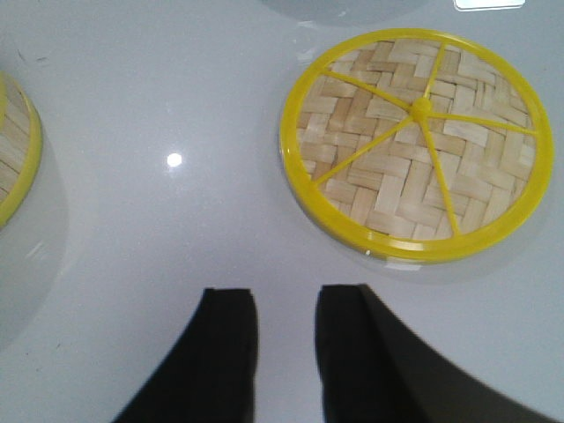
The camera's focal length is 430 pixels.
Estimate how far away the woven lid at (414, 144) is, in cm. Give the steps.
Physical span ≈ 21.6 cm
Edges: (281, 144), (551, 144)
Apparent span = 551 - 281 = 270 px
Distance = focal length · physical span / apparent span = 430 · 21.6 / 270 = 34.4 cm
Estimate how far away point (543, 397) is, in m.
0.297
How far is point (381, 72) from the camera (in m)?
0.371
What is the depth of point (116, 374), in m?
0.314
